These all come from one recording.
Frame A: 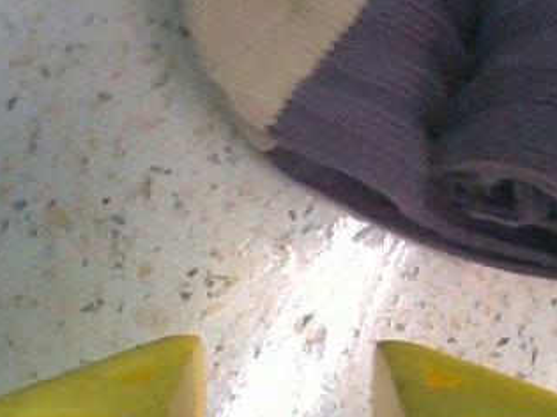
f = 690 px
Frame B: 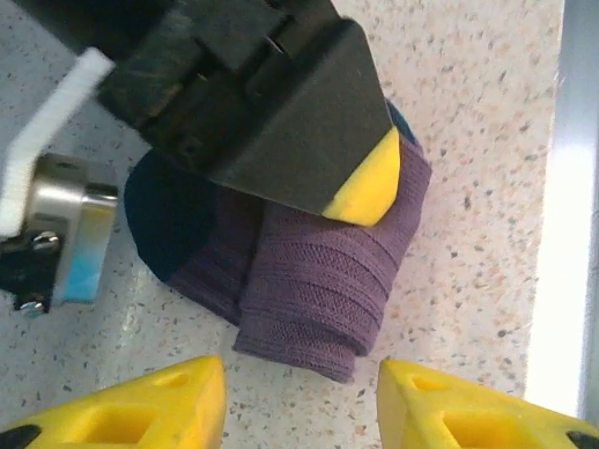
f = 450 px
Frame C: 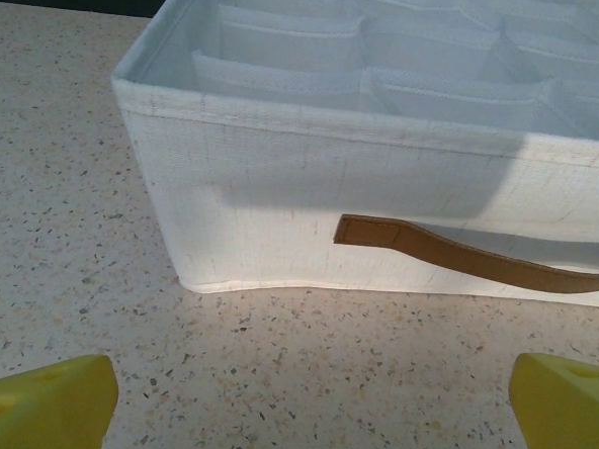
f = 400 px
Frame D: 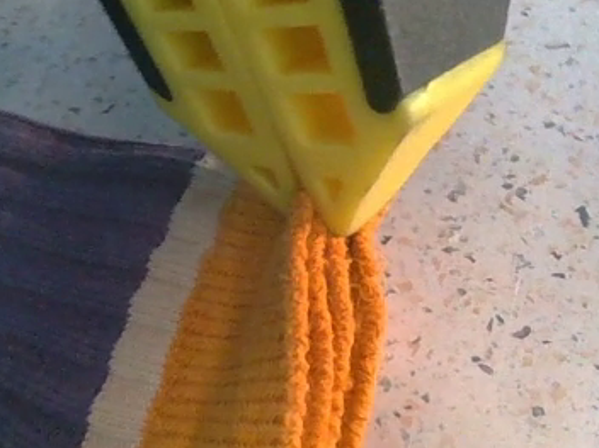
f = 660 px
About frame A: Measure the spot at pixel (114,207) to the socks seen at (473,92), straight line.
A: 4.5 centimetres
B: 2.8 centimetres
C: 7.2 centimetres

C

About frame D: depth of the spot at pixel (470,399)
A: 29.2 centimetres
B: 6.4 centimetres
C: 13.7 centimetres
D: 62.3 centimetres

C

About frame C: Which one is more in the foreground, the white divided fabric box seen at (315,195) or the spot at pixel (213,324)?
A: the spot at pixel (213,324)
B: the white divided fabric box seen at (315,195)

B

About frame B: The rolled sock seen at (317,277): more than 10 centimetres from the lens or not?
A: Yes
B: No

A

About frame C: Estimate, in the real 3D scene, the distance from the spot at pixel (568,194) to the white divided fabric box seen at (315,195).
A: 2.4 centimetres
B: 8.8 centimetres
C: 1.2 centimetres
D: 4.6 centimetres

B

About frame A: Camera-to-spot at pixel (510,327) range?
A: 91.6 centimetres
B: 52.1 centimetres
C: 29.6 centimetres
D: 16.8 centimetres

D

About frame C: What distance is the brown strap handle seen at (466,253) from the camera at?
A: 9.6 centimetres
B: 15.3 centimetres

B

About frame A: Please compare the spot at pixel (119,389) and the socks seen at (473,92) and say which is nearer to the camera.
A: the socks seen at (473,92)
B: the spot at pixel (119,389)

B

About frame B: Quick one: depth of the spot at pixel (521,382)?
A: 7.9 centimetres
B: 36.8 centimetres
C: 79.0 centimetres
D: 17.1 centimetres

D

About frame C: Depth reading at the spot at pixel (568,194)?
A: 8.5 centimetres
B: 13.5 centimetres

B

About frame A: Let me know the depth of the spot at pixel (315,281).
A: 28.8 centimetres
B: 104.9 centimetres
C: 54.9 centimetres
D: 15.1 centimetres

D

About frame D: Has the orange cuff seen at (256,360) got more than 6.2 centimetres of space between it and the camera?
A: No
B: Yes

B

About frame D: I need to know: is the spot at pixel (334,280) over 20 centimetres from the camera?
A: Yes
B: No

B

